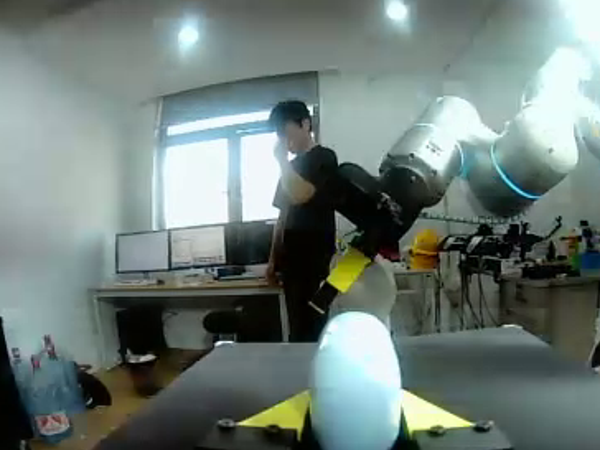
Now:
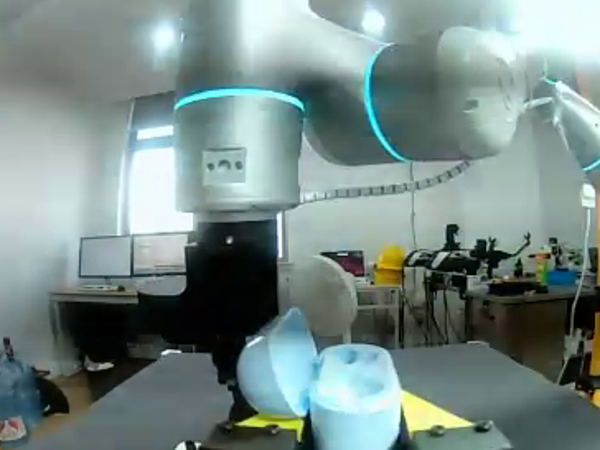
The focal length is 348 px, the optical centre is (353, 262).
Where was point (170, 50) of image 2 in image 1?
[195, 47]
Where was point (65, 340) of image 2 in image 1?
[105, 334]
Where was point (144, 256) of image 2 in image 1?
[181, 249]
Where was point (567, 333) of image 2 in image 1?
[598, 316]
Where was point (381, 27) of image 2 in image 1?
[404, 16]
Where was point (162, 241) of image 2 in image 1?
[199, 234]
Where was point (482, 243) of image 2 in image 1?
[514, 227]
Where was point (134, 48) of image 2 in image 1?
[159, 49]
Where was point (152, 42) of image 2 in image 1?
[177, 41]
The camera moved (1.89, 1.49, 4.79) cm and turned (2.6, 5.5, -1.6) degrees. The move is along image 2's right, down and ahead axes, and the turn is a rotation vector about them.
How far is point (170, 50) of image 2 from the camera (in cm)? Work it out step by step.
Match in image 1: (195, 47)
Lens distortion: too large to triangulate
Depth by eye: about 207.9 cm
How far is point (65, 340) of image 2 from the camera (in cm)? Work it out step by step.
Match in image 1: (105, 334)
Lens distortion: too large to triangulate
Depth by eye: about 203.9 cm
